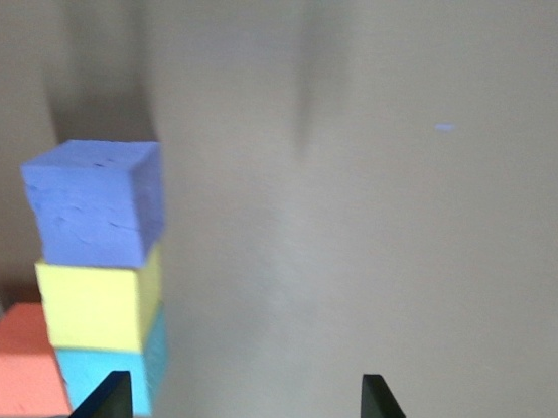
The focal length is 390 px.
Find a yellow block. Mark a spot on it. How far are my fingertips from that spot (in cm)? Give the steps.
Where the fingertips would meet: pixel (247, 393), depth: about 16.4 cm
Yellow block: pixel (100, 307), depth: about 24.2 cm
Forward = object depth - fingertip depth = 24.2 - 16.4 = 7.8 cm
Right of the fingertips: about -9.7 cm
Down from the fingertips: about -2.4 cm
Total distance = sqrt(forward^2 + right^2 + down^2) = sqrt(7.8^2 + (-9.7)^2 + (-2.4)^2) = 12.7 cm
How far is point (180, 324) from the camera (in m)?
0.327
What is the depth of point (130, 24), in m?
0.228
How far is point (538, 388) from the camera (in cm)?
36.9
